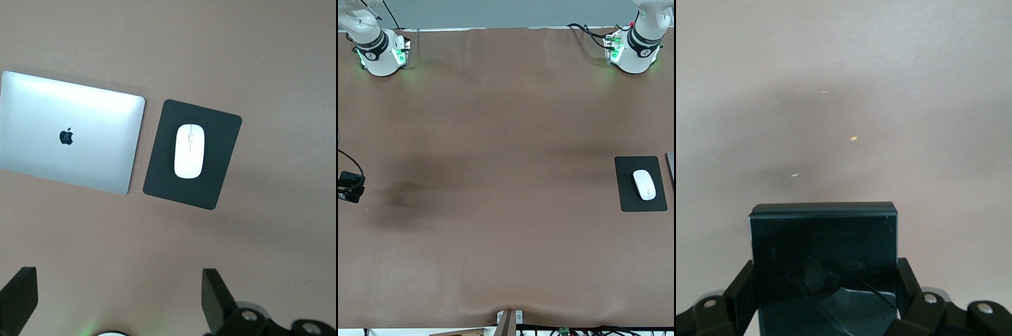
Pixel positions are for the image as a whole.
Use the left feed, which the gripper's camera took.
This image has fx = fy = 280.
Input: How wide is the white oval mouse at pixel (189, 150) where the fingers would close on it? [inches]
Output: 2.3 inches
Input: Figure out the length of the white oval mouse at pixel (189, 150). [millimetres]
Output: 113 millimetres
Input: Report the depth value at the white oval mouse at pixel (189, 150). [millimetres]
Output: 566 millimetres
